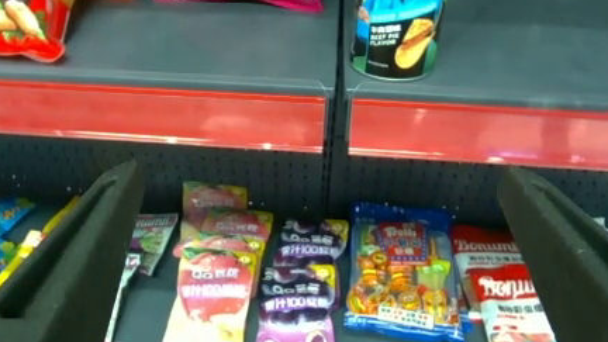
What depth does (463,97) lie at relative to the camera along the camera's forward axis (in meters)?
0.332

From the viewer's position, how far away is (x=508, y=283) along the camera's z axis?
0.656m

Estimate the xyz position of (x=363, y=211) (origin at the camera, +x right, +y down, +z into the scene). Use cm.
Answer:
(9.4, 6.7, 74.7)

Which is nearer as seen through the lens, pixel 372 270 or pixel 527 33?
pixel 527 33

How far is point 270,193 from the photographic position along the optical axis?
781mm

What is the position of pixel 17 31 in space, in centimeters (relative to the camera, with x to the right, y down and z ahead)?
(-22.6, -10.9, 36.1)

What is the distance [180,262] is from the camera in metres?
0.660

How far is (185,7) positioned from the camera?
461 millimetres

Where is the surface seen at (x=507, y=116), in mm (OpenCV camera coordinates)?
(141, -38, 329)

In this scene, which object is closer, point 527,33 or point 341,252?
point 527,33

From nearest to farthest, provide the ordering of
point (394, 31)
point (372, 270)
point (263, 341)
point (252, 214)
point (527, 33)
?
point (394, 31) < point (527, 33) < point (263, 341) < point (372, 270) < point (252, 214)

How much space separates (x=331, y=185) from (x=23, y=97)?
495mm

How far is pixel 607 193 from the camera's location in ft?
2.528

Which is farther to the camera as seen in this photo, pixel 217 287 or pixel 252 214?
pixel 252 214

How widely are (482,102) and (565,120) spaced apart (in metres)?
0.058

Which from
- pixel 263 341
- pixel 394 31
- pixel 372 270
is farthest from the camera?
pixel 372 270

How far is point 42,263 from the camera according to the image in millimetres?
87

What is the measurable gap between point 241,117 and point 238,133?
1.2 cm

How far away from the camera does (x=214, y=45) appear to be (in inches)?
15.38

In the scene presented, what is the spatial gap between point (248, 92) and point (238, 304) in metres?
0.378

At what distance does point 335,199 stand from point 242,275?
0.708 ft

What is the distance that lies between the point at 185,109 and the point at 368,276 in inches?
16.39

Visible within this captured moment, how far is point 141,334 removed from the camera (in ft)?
1.988
